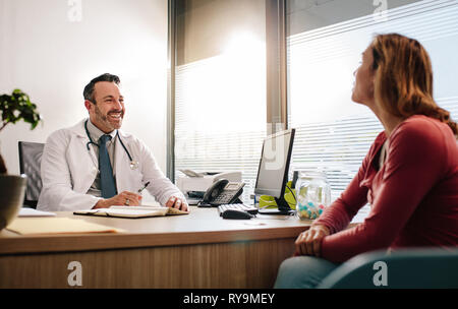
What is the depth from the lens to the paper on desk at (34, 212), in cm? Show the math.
Edges: (18, 213), (55, 213)
Physical span parallel to the image plane ≈ 12.5 cm
Span in pixels = 55 − 18 = 37 px
Focal length ≈ 380 px
Distance from the camera = focal length × physical span / span in pixels = 380 × 12.5 / 37 = 128.4 cm
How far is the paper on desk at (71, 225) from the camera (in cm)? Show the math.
Edges: (6, 229), (112, 227)
Physical span parallel to the image plane ≈ 26.9 cm
Span in pixels = √((112 − 6)² + (229 − 227)²) = 106 px
Distance from the camera = focal length × physical span / span in pixels = 380 × 26.9 / 106 = 96.4 cm
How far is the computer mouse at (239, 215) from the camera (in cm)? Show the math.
Edges: (221, 214), (253, 215)
Physical span parallel to the image plane ≈ 12.1 cm
Span in pixels = √((253 − 221)² + (215 − 214)²) = 32 px
Distance from the camera = focal length × physical span / span in pixels = 380 × 12.1 / 32 = 143.7 cm
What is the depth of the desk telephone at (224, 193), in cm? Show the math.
Edges: (197, 205), (244, 183)
Physical span parallel to the image plane ≈ 30.0 cm
Span in pixels = √((244 − 197)² + (205 − 183)²) = 52 px
Distance from the camera = focal length × physical span / span in pixels = 380 × 30.0 / 52 = 219.2 cm
